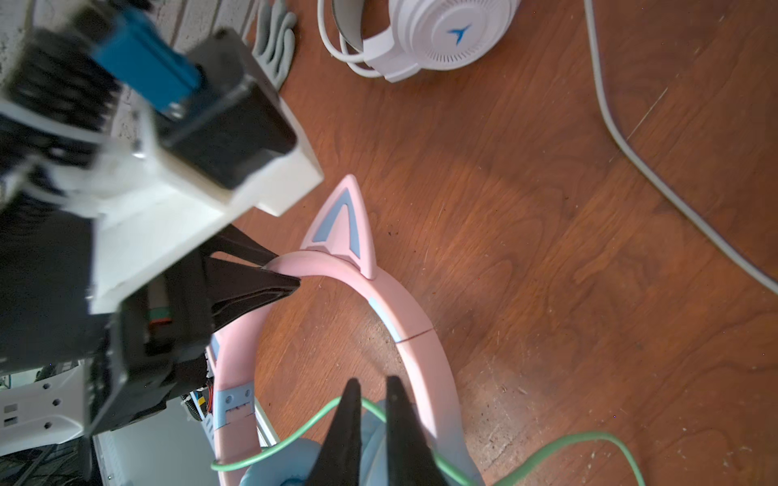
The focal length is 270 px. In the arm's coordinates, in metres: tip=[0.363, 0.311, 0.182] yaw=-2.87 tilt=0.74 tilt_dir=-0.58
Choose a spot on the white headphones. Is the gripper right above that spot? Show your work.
White headphones: pixel (446, 33)
Where the gripper would land: (401, 366)
Gap right in the image ~ -0.001 m
Gap up in the image ~ 0.202 m
Image right, in the arm's axes = (cos(yaw), sin(yaw)) = (cos(-2.87), sin(-2.87)) = (-0.963, -0.268)
Image up, in the arm's axes = (-sin(yaw), cos(yaw)) = (0.268, -0.963)
Move = gap right * image right + gap up * image up = -0.001 * (-0.963, -0.268) + 0.202 * (0.268, -0.963) = (0.055, -0.194) m
Target = tip + move = (0.363, 0.311) + (0.055, -0.194) = (0.418, 0.117) m
Distance to move = sqrt(0.055**2 + (-0.194)**2) = 0.202 m
Lined up (within 0.02 m)? 0.202 >= 0.02, so no
